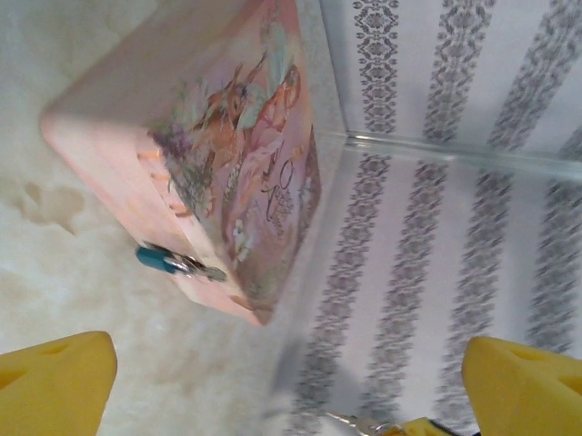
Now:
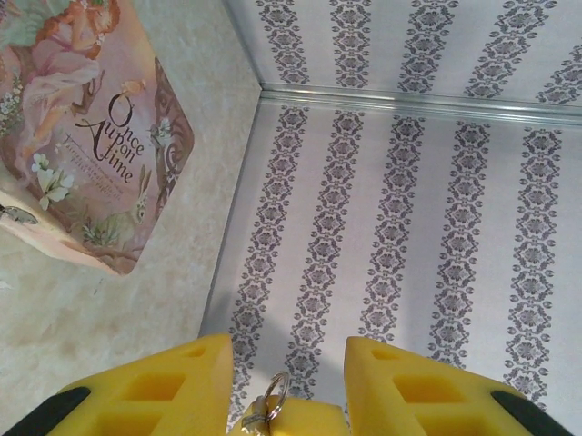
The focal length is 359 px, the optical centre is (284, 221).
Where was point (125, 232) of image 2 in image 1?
[272, 286]
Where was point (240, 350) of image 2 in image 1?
[312, 395]
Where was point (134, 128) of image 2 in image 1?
[290, 189]
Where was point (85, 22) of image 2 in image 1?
[282, 101]
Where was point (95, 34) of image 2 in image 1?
[285, 110]
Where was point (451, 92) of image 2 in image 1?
[544, 150]
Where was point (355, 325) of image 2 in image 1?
[436, 383]
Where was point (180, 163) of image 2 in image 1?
[310, 218]
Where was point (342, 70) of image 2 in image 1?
[431, 123]
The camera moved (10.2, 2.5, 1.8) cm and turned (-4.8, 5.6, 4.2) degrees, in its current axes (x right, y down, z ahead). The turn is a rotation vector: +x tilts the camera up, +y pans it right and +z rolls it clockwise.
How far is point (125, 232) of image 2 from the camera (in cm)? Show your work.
Same point in image 1: (272, 286)
Lens distortion: small
Corrected for the turn = (272, 286) rotated by (4.8, -5.6, -4.2) degrees = (241, 258)
Parallax in x = 241 - 125 = 116 px
Pixels from centre = 241 - 284 = -43 px
Depth = (focal length · move right - pixels from centre · move ahead) / parallax = (359 · 10.2 - (-43) · 1.8) / 116 = (3661.8 - (-77.4)) / 116 = 3739.2 / 116 = 32.2 cm
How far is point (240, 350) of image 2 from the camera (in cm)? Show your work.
Same point in image 1: (312, 395)
Lens distortion: small
Corrected for the turn = (312, 395) rotated by (4.8, -5.6, -4.2) degrees = (288, 357)
Parallax in x = 288 - 240 = 48 px
Pixels from centre = 288 - 284 = 4 px
Depth = (focal length · move right - pixels from centre · move ahead) / parallax = (359 · 10.2 - 4 · 1.8) / 48 = (3661.8 - 7.2) / 48 = 3654.6 / 48 = 76.1 cm
